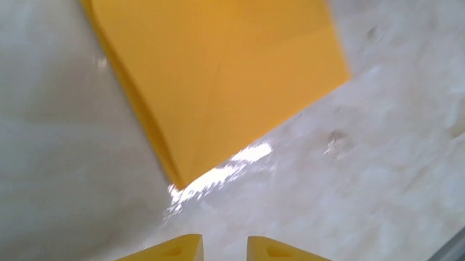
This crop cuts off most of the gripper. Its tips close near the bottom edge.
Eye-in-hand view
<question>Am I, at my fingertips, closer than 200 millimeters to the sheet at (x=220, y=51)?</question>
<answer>yep</answer>
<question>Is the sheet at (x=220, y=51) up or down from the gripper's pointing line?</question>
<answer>up</answer>
